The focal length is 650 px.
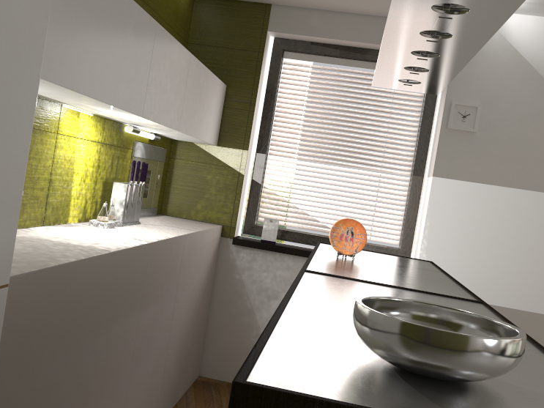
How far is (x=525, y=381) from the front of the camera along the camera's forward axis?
4.23 feet

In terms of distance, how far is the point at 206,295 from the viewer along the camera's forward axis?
4.41 meters

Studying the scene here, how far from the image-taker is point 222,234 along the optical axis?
4584mm

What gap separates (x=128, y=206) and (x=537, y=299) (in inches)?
104

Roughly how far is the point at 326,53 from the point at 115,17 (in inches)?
98.1

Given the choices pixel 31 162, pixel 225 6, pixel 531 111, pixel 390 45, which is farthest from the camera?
pixel 225 6

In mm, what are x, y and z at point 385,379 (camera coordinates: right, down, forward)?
(194, 300, 1133)

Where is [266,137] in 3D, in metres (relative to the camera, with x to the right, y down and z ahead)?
(-0.04, -0.48, 4.70)

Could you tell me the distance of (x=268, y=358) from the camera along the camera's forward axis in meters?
1.13

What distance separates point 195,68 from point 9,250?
2.21 m

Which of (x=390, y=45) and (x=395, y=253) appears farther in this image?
(x=395, y=253)

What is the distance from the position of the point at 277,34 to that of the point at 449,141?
4.58ft

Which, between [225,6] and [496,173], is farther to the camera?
[225,6]

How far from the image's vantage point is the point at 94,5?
2.18m

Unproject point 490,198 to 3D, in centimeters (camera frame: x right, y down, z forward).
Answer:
(141, -3, 427)

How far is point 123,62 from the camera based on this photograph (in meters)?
2.53

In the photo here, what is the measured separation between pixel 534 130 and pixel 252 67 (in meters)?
1.90

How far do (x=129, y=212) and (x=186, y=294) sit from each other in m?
0.62

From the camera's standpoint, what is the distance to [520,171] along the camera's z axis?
425 cm

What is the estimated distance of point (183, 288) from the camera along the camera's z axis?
3669 millimetres

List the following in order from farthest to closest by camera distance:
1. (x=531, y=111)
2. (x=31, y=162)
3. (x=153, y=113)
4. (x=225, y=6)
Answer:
(x=225, y=6) > (x=531, y=111) > (x=153, y=113) > (x=31, y=162)

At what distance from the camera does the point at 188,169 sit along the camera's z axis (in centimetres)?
460

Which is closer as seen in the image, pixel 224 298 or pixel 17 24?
pixel 17 24
